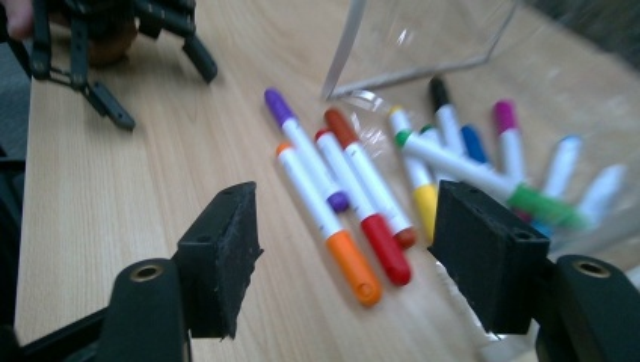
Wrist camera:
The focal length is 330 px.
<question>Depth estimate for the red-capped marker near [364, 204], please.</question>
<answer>About 22.6 centimetres.</answer>
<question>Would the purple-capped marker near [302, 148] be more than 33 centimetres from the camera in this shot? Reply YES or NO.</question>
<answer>NO.</answer>
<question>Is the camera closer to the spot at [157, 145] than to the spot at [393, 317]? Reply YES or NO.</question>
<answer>NO.</answer>
